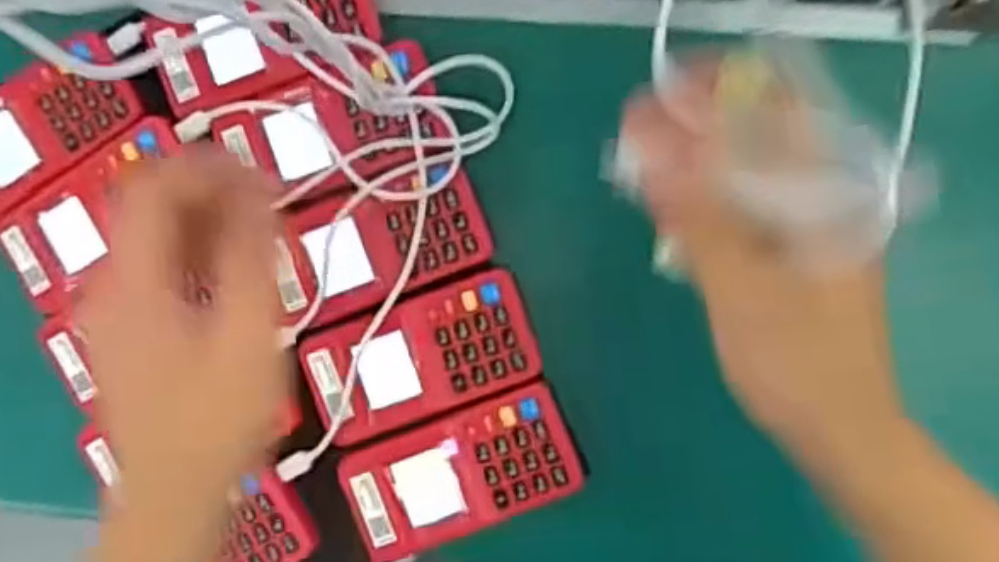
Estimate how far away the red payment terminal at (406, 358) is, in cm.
52.7
